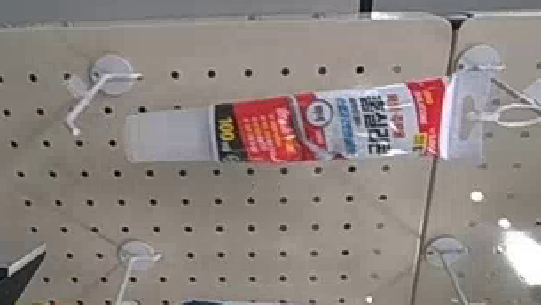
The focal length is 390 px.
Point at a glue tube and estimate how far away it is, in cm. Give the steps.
Location: (373, 121)
Edge pixels: (285, 96), (288, 162)
Size in pixels = sqrt((288 - 285)**2 + (162 - 96)**2) = 66 px
Real size ~ 3.7 cm
Distance from the camera = focal length * real size / size in pixels = 390 * 3.7 / 66 = 21.9 cm
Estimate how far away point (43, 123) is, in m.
0.321
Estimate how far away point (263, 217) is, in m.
0.345
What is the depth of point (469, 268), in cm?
35.9
